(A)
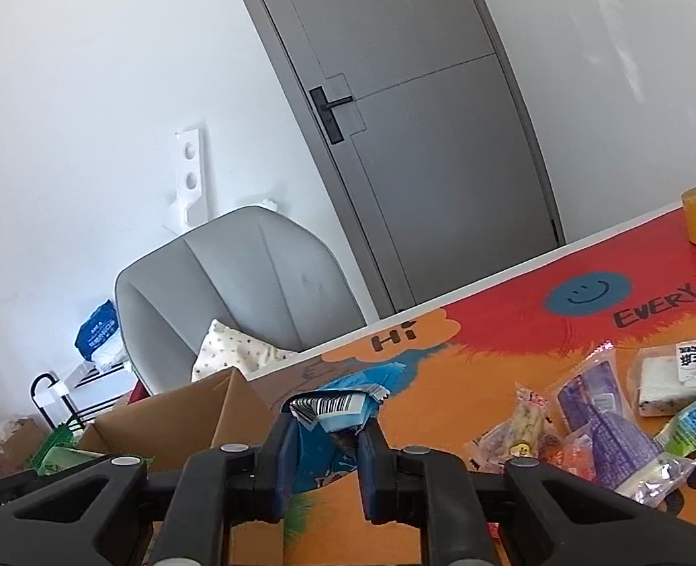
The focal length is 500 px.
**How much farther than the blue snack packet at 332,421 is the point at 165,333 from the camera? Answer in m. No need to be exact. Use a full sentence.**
Compared with the blue snack packet at 332,421, the point at 165,333 is farther from the lens by 0.8 m.

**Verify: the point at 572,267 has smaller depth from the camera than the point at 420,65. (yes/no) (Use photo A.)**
Yes

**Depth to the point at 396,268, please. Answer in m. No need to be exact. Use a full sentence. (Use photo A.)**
The distance from the camera to the point at 396,268 is 2.0 m.

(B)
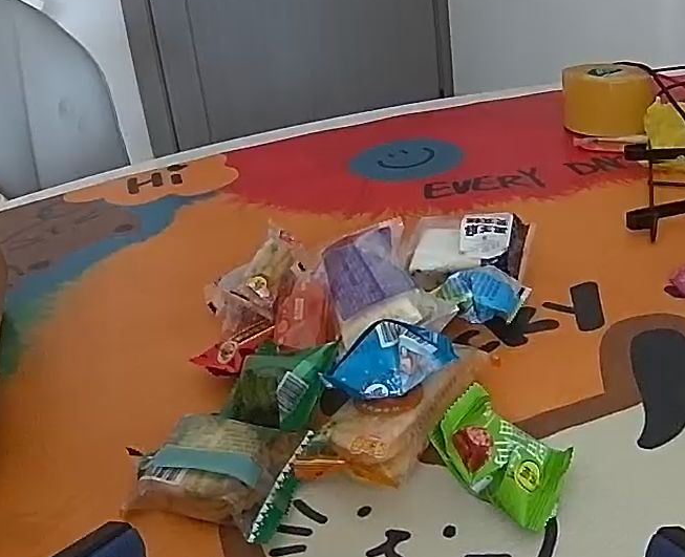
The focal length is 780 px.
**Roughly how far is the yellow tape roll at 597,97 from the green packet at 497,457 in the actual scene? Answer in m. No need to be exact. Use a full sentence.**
The vector from the yellow tape roll at 597,97 to the green packet at 497,457 has a length of 0.4 m.

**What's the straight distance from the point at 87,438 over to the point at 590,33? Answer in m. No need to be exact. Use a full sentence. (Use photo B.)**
The estimated distance from the point at 590,33 to the point at 87,438 is 1.3 m.

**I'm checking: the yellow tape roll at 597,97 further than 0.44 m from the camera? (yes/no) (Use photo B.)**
Yes

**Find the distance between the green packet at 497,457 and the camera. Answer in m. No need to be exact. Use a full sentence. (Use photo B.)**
Measured from the camera, the green packet at 497,457 is 0.3 m away.

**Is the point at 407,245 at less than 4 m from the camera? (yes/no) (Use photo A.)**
Yes

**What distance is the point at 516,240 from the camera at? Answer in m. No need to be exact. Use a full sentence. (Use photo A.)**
The distance from the camera to the point at 516,240 is 2.0 m.

